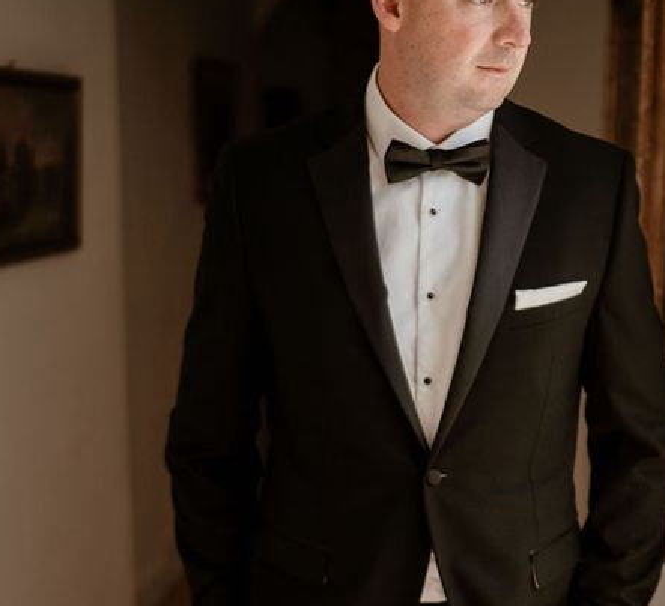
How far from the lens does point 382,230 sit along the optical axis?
150 cm

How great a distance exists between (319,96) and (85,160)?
3782mm

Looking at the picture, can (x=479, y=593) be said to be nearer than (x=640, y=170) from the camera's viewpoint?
Yes

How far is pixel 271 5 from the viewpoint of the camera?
5.31m

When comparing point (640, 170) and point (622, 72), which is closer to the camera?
point (640, 170)

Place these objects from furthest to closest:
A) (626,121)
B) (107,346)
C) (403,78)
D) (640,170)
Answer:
(107,346)
(626,121)
(640,170)
(403,78)

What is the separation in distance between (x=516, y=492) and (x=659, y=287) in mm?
789

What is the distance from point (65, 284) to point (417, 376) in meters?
1.61

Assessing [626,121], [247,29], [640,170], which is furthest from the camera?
[247,29]

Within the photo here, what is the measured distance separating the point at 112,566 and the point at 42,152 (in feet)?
4.05

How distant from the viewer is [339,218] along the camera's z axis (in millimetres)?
1472

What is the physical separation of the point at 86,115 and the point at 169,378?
196 cm

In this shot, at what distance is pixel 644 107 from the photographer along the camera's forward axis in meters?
2.10

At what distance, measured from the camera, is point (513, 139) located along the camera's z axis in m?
1.50

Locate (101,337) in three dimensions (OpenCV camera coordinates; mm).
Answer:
(-631, 93, 3097)

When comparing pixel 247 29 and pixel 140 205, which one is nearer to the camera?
pixel 140 205

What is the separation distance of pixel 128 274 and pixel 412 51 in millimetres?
3020

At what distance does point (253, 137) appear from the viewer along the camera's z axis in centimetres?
158

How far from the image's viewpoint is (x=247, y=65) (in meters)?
5.44

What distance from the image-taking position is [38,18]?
2.64 meters

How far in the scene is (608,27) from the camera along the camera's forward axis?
339 cm

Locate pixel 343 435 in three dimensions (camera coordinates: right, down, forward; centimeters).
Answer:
(2, 18, 150)

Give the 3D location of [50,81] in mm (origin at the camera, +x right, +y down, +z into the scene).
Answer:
(-667, -526, 2653)
